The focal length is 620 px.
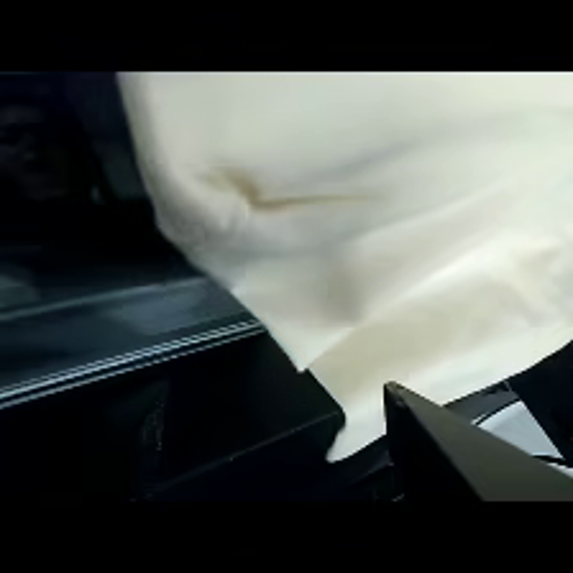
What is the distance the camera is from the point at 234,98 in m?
0.11

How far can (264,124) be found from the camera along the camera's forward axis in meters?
0.12

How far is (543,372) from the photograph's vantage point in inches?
13.36

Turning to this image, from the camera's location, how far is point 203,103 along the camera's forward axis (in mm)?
105

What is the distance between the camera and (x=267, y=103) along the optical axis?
0.11 m

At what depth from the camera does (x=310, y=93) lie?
11.8 centimetres
